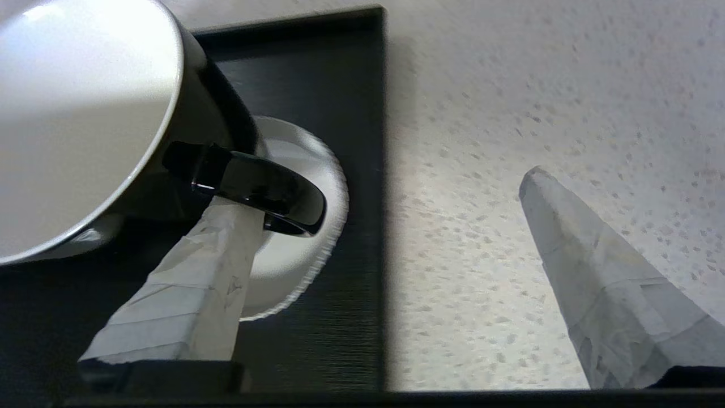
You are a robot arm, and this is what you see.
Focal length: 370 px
Query: Quick one: depth of the spot at [651, 160]? Tell me briefly.
Result: Approximately 6.1 inches.
Query: distance from camera to the spot at [481, 29]? Answer in a sentence.
Result: It's roughly 7.5 inches from the lens.
Query: At what distance from the camera does the spot at [323, 166] appear? Answer in a sentence.
Result: The camera is 7.1 inches from the spot at [323, 166].
Query: Ranking the spot at [271, 53] and the spot at [452, 135] by distance from the camera, which comes out farther? Answer in a sentence.
Result: The spot at [271, 53] is the more distant one.
Query: Please determine whether the spot at [302, 350] is closer to the camera than the spot at [366, 97]. Yes or no?
Result: Yes.
